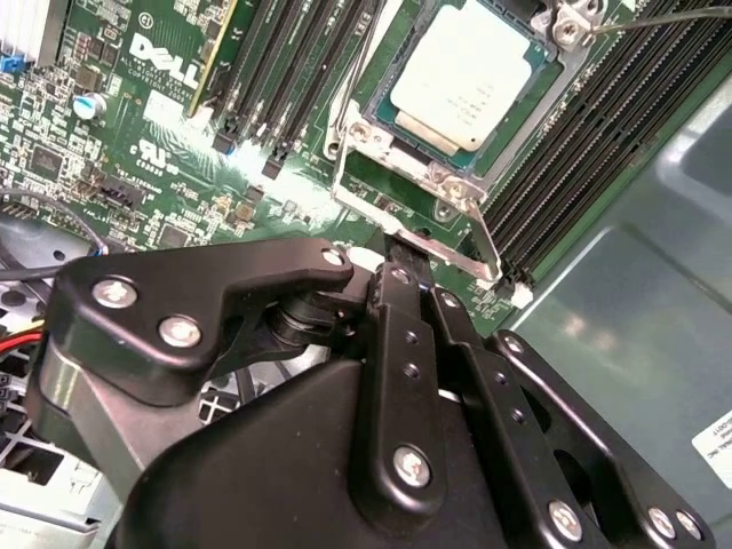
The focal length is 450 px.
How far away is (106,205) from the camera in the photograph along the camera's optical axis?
199mm

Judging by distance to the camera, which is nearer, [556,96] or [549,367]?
[549,367]

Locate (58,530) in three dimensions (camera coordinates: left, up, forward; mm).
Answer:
(126, -106, 184)

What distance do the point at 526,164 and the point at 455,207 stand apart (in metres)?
0.04

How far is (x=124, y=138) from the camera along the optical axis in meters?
0.18

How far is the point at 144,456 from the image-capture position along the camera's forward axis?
61mm

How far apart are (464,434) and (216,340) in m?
0.05

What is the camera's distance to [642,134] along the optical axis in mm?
185

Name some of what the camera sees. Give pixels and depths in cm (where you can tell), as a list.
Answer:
- cpu cover (356, 142): 18.1 cm
- thin wire locking lever (666, 22)

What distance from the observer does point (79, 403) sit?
68mm

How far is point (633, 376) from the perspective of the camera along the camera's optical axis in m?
0.16

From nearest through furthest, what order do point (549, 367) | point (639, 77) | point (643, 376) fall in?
point (549, 367), point (643, 376), point (639, 77)

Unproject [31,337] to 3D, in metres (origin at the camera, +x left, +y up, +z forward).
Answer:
(0.137, -0.027, 0.184)

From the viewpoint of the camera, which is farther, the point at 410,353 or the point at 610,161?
the point at 610,161

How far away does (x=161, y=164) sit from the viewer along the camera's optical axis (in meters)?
0.19

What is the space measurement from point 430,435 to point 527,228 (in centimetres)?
15.6

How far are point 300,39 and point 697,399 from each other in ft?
0.58

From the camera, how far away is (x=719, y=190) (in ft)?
0.53
